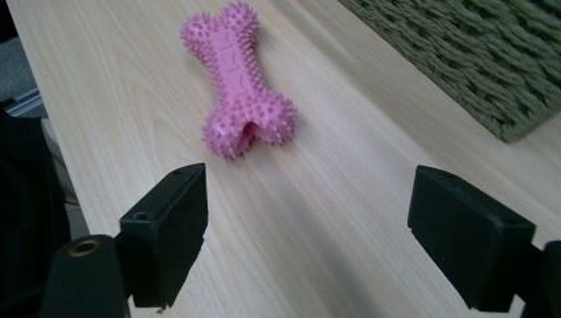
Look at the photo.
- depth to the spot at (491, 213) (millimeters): 67
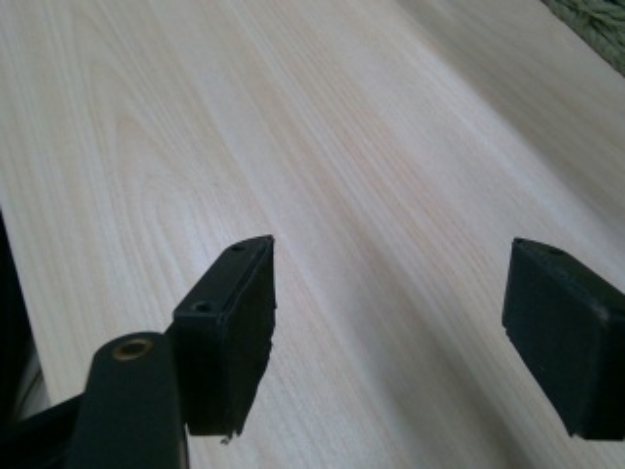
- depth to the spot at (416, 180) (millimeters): 152
